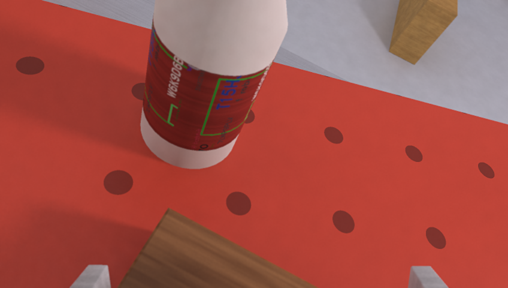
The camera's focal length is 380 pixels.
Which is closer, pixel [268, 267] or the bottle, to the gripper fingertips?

pixel [268, 267]

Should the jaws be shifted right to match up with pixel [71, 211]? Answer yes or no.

no

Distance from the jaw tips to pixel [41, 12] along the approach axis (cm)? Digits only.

11.4

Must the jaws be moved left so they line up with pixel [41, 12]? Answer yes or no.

yes

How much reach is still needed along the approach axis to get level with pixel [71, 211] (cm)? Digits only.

3.8

